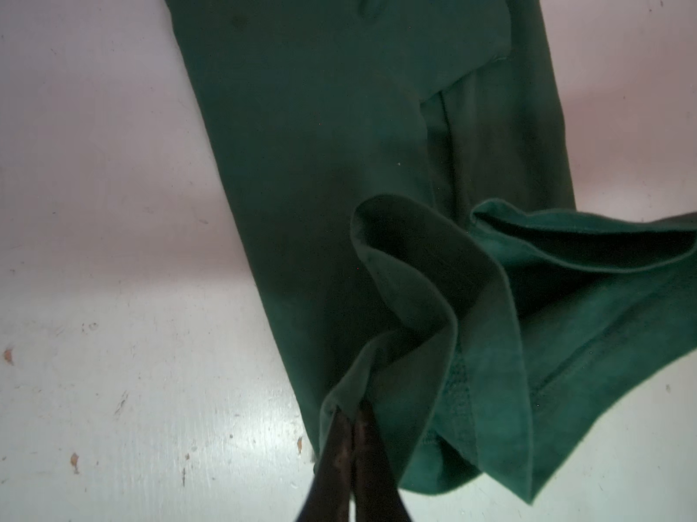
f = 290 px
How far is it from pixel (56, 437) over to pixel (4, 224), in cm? 10.9 centimeters
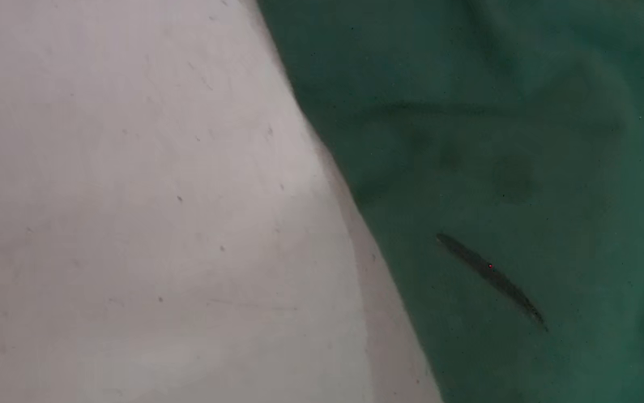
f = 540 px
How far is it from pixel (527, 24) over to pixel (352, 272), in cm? 8.0 centimeters
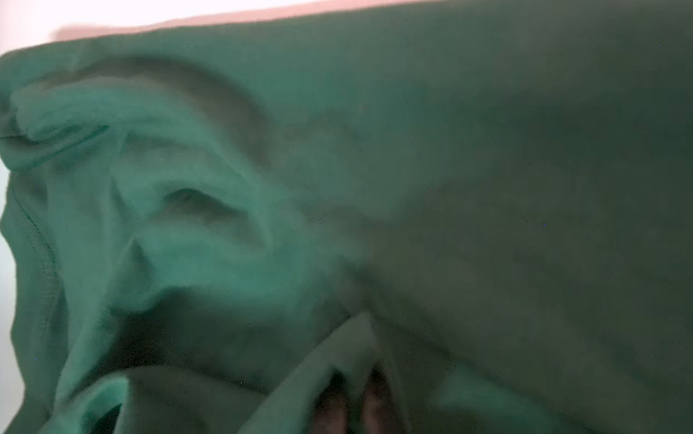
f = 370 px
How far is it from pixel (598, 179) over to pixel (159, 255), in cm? 15.0 centimeters
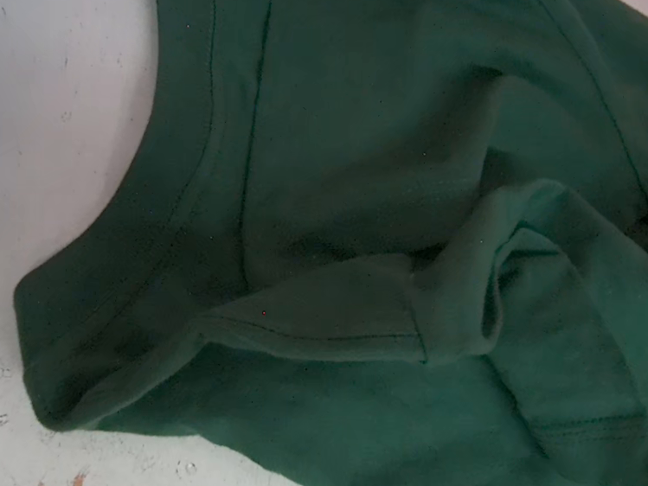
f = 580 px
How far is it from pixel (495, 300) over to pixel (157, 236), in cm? 12.3 centimeters
